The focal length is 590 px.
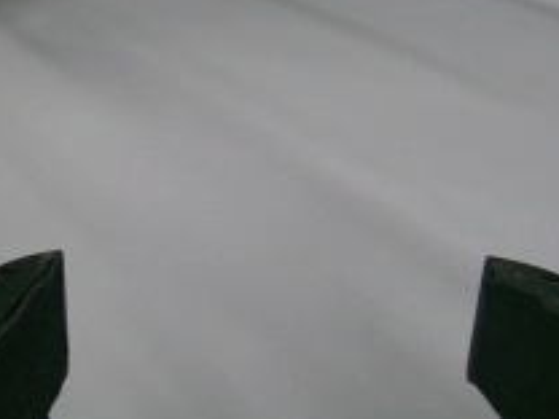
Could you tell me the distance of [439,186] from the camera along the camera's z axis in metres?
0.236

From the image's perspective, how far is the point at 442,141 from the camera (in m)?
0.257

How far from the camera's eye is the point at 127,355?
17.9 cm

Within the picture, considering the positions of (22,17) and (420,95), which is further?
(22,17)

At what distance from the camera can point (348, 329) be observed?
0.189 m

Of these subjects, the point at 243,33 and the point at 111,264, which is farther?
the point at 243,33

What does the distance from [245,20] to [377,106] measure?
10.2cm

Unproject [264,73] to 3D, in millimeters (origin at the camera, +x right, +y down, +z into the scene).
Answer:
(-8, -66, 293)

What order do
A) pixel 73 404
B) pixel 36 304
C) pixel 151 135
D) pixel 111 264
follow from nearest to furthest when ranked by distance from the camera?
pixel 36 304, pixel 73 404, pixel 111 264, pixel 151 135

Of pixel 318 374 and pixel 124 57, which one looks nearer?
pixel 318 374

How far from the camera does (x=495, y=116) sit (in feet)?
0.881

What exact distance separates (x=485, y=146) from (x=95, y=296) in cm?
16.8

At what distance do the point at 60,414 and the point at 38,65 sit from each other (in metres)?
0.201

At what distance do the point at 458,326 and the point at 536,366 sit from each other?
110 millimetres

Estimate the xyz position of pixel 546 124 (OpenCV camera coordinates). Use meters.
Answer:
(0.112, -0.035, 0.264)

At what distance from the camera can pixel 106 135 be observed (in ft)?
0.844

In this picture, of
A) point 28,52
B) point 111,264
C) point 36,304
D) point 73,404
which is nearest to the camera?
point 36,304

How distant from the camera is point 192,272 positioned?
0.203 meters

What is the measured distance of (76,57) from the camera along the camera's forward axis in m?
0.304

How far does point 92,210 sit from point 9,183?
0.139 feet

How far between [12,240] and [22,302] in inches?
6.11

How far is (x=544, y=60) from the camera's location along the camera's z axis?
0.300m

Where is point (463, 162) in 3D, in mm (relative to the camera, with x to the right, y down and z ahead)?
(73, -19, 247)
